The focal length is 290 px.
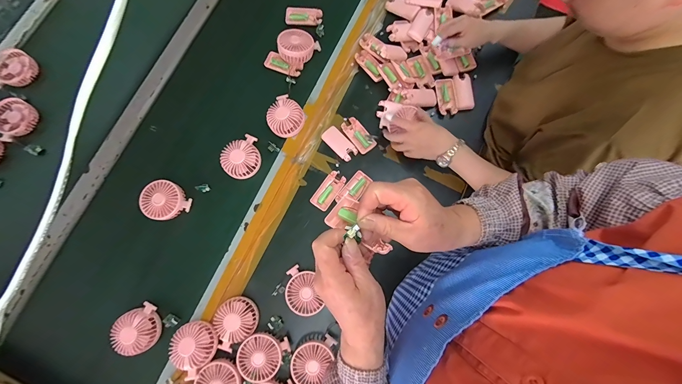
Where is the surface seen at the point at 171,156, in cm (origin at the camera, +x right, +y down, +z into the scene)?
(-44.5, -9.2, 75.7)

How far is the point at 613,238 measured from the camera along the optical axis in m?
0.222

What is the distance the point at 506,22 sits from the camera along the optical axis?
0.692 metres

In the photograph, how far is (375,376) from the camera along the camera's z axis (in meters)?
0.288

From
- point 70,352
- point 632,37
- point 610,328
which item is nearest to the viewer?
point 610,328

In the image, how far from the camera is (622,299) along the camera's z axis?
0.548 ft

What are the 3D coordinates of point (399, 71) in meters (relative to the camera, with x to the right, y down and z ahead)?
(0.146, -0.304, 0.729)

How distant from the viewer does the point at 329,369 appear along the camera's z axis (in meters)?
0.332

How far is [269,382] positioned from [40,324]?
1.880 ft

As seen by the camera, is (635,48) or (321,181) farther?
(321,181)

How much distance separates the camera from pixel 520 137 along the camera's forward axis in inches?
24.50

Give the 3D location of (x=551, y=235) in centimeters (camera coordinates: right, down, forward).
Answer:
(18.6, 3.9, 25.5)

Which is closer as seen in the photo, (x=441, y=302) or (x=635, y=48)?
(x=441, y=302)

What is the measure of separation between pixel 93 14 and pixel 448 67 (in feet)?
3.446

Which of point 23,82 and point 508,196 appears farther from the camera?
point 23,82

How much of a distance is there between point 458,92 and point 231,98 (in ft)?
2.048

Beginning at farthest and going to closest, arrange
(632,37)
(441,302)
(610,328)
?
(632,37)
(441,302)
(610,328)

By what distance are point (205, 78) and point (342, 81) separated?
1.256ft

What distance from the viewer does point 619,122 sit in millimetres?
421

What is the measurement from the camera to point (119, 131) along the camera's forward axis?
2.330 ft

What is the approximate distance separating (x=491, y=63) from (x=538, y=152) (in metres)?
0.335

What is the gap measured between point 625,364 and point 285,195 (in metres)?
0.613

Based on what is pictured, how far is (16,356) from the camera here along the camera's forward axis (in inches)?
24.46
